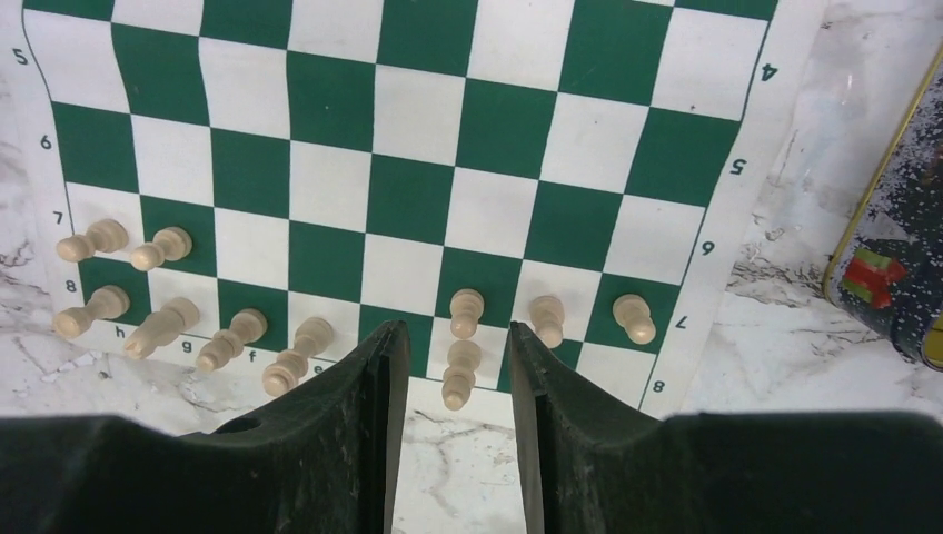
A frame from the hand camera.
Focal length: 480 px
### In which lateral direction, left or right, does the green-and-white checked board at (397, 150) sit relative to the gripper? Reply in plain English.
The green-and-white checked board? left.

### Is the green-and-white checked board still farther away than 7 centimeters along the line the tool tip is pointing?
Yep.

### Along the approach axis only, how far from the fingertips to the small cream turned-wood pawn at (109, 303), in cm? Reply in plain English.
It's 6.2 centimeters.

### Lateral shift needed to align the end effector with the small cream turned-wood pawn at (109, 303), in cm? Reply in plain English.
18.0 centimeters to the left, more or less.

